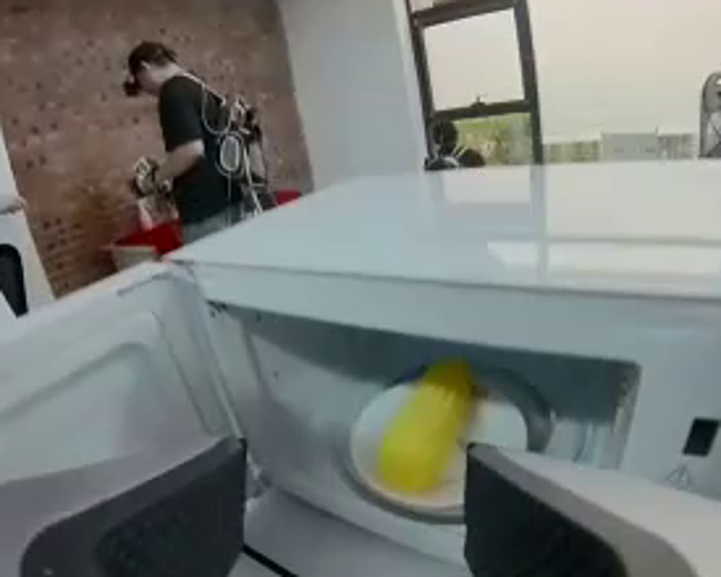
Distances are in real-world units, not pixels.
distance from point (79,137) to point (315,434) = 8.2 ft
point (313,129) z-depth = 11.6 ft
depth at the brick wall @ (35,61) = 5.4 ft
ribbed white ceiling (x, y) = not in this picture
